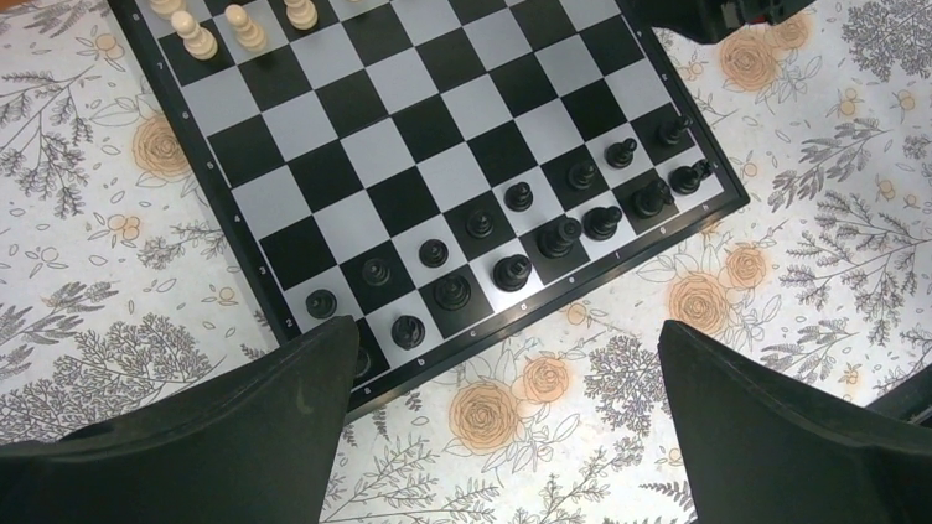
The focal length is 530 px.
Operator: Relative to the TCP, is the board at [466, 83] off to the right? Format: JSON
Robot: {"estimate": false}
Operator: would 14 cm of forward travel leave the gripper short of the black chessman at [513, 266]
Format: JSON
Robot: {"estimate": false}
Operator: What distance along the pointing axis separates the jaws from the board (cm)? Format: JSON
Robot: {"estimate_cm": 20.0}
